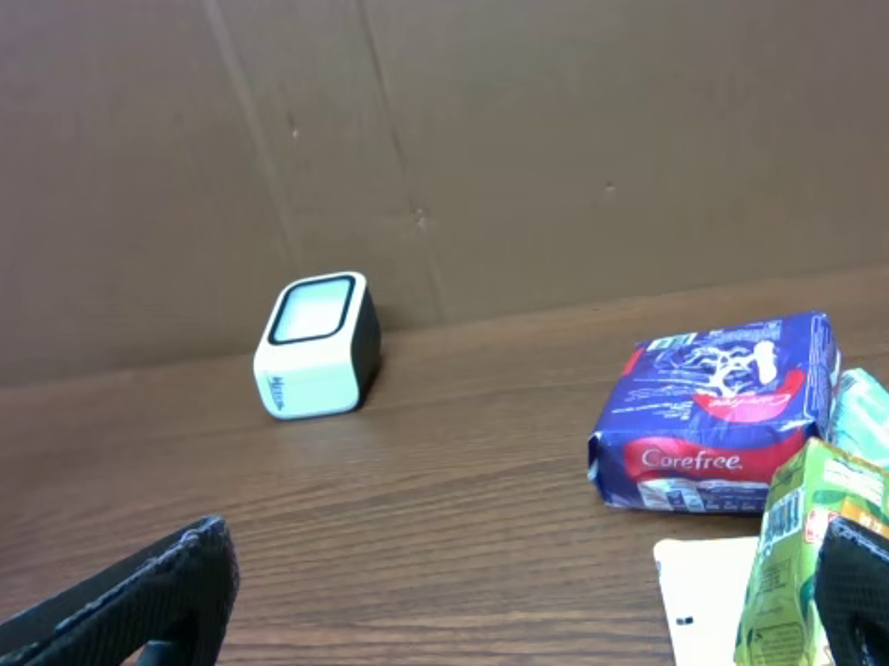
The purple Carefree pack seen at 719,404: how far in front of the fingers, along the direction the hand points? 203mm.
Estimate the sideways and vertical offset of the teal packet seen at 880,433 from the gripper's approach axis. Right 198mm; down 119mm.
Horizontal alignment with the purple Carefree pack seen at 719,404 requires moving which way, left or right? Right.
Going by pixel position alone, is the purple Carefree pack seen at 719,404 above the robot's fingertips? Yes.
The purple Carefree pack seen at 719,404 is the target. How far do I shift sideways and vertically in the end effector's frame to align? Right 103mm; down 97mm.
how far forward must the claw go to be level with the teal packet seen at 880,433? 208mm.
